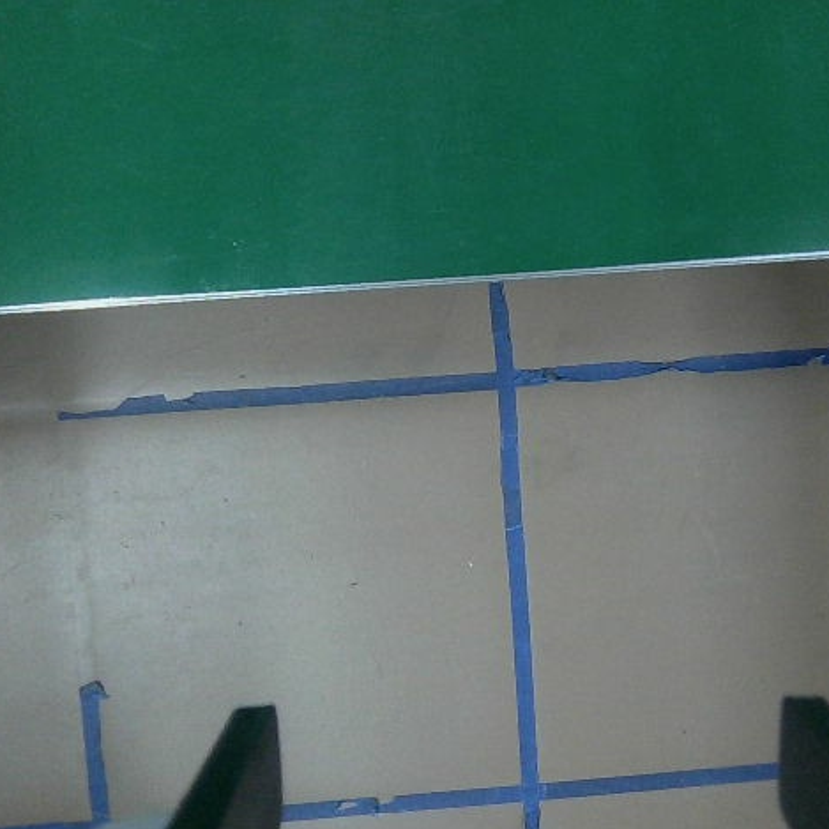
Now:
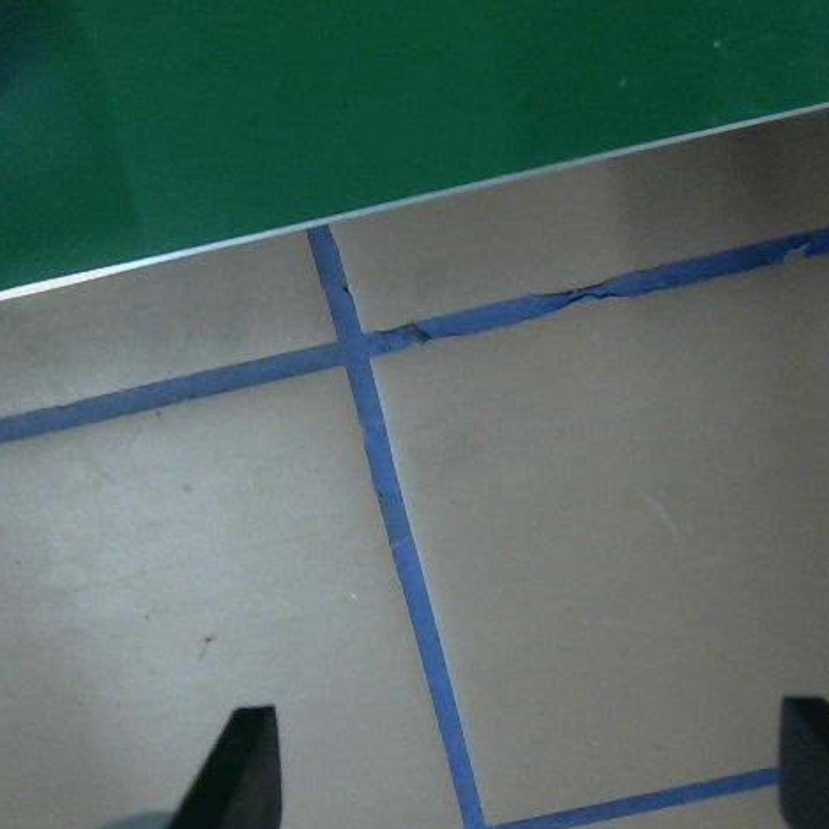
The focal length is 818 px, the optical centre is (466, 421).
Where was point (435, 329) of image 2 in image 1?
[565, 374]
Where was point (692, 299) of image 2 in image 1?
[743, 380]
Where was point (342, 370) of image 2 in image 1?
[495, 393]
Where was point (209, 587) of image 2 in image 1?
[364, 542]
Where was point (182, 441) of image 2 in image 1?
[371, 426]
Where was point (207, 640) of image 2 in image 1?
[352, 584]
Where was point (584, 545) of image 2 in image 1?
[646, 551]
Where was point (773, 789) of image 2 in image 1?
[770, 781]
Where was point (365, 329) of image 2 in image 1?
[516, 366]
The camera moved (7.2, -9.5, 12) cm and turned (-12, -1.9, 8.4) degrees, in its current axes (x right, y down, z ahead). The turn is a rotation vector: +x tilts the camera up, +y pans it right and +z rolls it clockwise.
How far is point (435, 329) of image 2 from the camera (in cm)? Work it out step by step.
Match in image 1: (565, 374)
Lens distortion: small
Without the rotation = (565, 374) rotated by (12, 1.9, -8.4) degrees = (576, 181)
Disparity in y = 181 - 329 = -148 px
Pixels from centre = 181 - 421 = -240 px
Depth = (focal length × move down - pixels from centre × move ahead) / disparity = (818 × (-9.5) - (-240) × 12) / (-148) = (-7771 - (-2880)) / (-148) = -4891 / (-148) = 33.0 cm
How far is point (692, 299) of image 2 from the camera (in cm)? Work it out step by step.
Match in image 1: (743, 380)
Lens distortion: small
Without the rotation = (743, 380) rotated by (12, 1.9, -8.4) degrees = (763, 158)
Disparity in y = 158 - 299 = -141 px
Pixels from centre = 158 - 421 = -263 px
Depth = (focal length × move down - pixels from centre × move ahead) / disparity = (818 × (-9.5) - (-263) × 12) / (-141) = (-7771 - (-3156)) / (-141) = -4615 / (-141) = 32.7 cm
